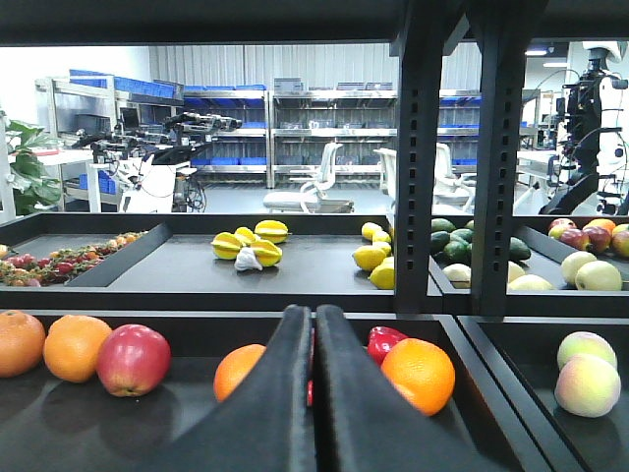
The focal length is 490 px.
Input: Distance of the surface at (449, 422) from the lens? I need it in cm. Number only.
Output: 60.3
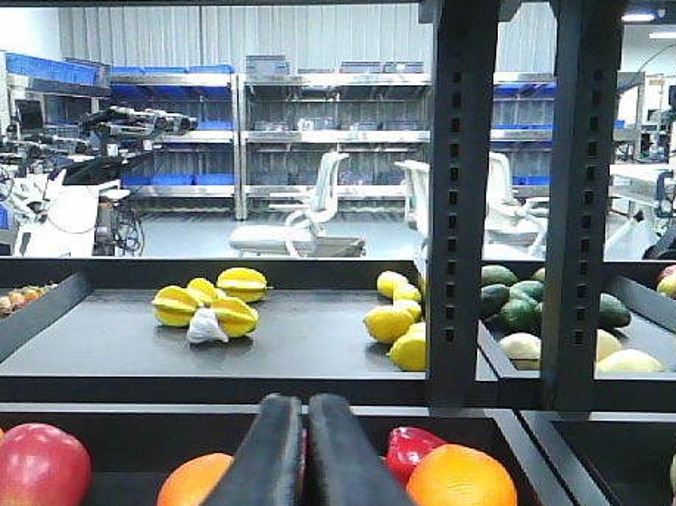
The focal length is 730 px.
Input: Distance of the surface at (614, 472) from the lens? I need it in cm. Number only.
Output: 76.0
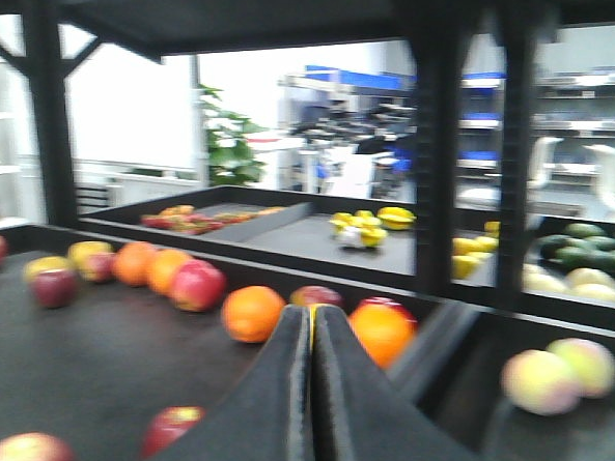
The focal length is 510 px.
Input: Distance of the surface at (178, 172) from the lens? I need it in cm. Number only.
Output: 206.9
